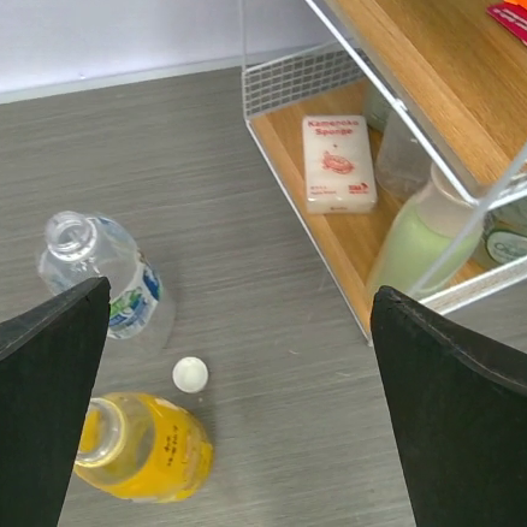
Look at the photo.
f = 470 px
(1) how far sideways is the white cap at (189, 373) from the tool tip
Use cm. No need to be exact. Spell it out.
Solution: left: five centimetres
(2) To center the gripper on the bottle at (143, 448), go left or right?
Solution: left
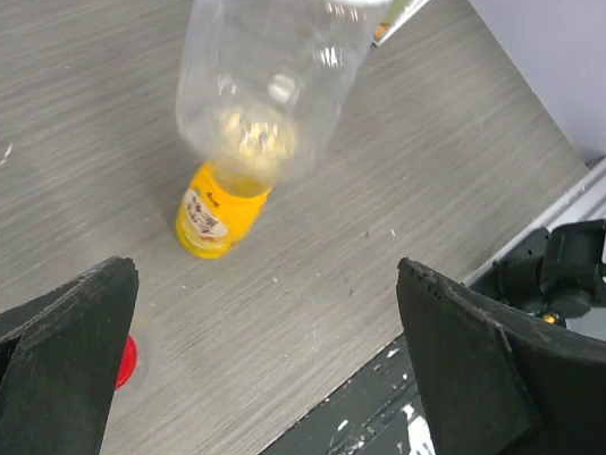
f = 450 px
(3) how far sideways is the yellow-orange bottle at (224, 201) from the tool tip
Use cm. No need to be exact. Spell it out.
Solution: left: three centimetres
